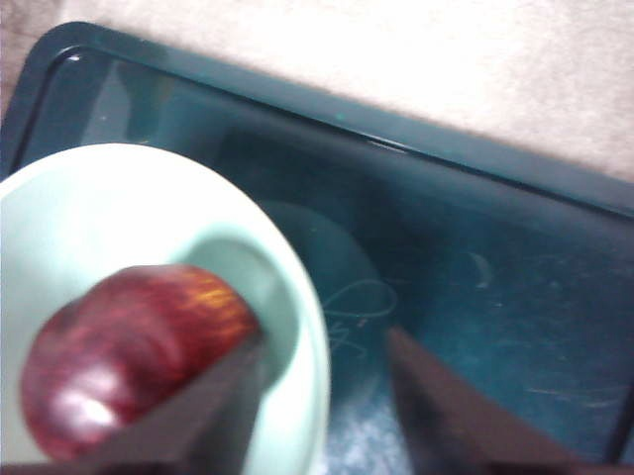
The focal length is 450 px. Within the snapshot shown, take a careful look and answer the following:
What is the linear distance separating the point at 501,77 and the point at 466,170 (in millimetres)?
34

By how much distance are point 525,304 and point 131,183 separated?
0.410ft

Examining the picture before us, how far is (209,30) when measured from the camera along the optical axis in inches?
6.95

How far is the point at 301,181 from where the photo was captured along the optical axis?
0.531ft

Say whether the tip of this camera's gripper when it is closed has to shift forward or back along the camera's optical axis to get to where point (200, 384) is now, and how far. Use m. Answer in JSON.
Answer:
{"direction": "back", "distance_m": 0.032}

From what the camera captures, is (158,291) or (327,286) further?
(327,286)

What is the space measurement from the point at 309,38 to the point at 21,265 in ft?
0.41

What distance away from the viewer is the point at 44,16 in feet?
0.64

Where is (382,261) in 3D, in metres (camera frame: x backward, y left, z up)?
(-0.153, -0.020, -0.009)

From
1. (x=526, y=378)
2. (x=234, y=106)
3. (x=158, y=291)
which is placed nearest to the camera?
(x=158, y=291)

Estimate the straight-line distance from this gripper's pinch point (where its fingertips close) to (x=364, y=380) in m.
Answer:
0.04

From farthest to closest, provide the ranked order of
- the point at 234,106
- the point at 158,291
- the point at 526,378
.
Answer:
1. the point at 234,106
2. the point at 526,378
3. the point at 158,291

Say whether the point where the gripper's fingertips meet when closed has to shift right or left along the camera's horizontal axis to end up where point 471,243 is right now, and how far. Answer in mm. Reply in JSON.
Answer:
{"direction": "right", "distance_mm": 47}

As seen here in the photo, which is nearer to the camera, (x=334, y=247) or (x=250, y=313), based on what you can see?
(x=250, y=313)

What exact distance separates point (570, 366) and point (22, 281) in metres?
0.17

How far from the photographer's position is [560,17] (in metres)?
0.15

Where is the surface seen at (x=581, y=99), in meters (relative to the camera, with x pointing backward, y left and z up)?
(-0.145, -0.083, 0.044)

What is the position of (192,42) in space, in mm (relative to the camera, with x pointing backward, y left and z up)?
(-178, 52, 77)

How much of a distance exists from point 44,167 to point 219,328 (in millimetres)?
63

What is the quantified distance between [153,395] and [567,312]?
121 millimetres

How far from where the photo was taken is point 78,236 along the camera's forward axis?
143mm

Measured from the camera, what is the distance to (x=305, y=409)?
0.12m

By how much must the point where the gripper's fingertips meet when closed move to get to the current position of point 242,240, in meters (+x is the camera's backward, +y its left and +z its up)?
(-0.004, 0.025, 0.028)

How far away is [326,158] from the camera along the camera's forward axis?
0.525 feet

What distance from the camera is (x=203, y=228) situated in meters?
0.13

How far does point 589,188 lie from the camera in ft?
0.45
